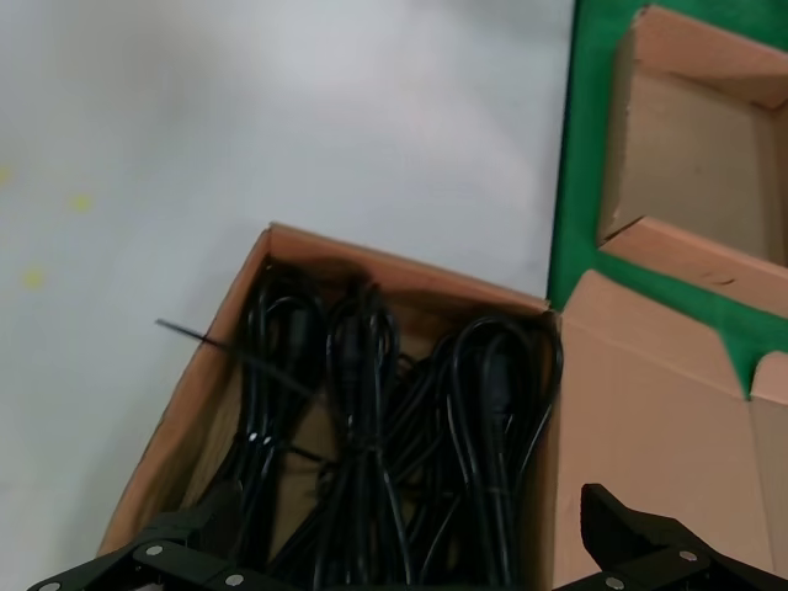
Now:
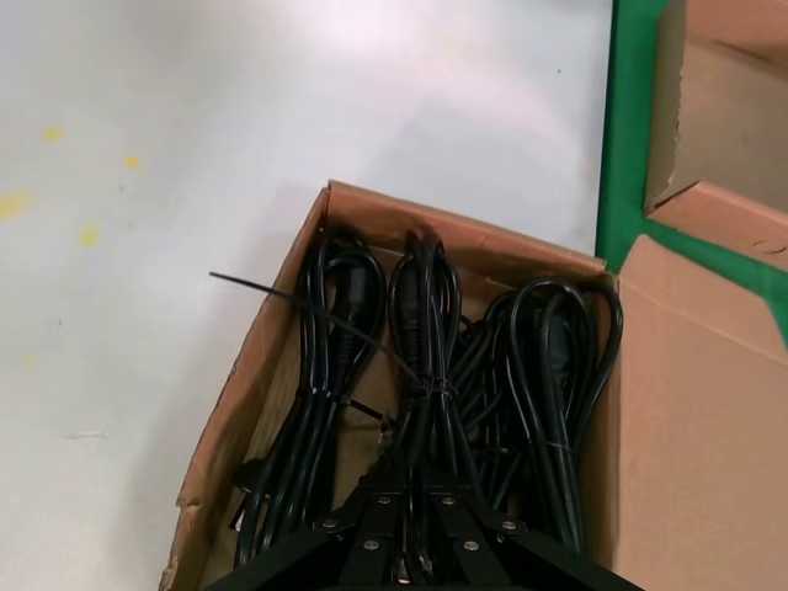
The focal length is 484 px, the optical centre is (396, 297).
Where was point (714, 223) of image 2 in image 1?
[663, 256]
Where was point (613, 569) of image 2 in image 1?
out of view
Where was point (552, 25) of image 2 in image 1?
[509, 57]
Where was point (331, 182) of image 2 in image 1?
[273, 224]
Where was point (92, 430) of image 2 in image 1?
[26, 479]
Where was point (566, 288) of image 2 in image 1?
[509, 326]
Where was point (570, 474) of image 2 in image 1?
[507, 519]
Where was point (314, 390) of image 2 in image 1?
[252, 437]
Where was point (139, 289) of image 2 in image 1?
[82, 332]
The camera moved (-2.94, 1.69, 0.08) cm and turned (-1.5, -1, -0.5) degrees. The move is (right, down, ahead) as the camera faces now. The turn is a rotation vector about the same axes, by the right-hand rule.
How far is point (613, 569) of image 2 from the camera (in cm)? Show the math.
In image 1: out of view, so can't triangulate
Depth ≈ 23.0 cm
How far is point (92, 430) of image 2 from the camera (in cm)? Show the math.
In image 1: (26, 479)
Lens distortion: small
Without the rotation = (26, 479) rotated by (1.5, 1, 0.5) degrees = (41, 459)
Parallax in x = 41 − 92 = -51 px
Pixels from centre = 41 − 396 = -355 px
Depth = (focal length × move right − pixels from centre × move ahead) ÷ parallax = (484 × (-2.94) − (-355) × 0.08) ÷ (-51) = (-1422.96 − (-28.4)) ÷ (-51) = -1394.56 ÷ (-51) = 27.3 cm
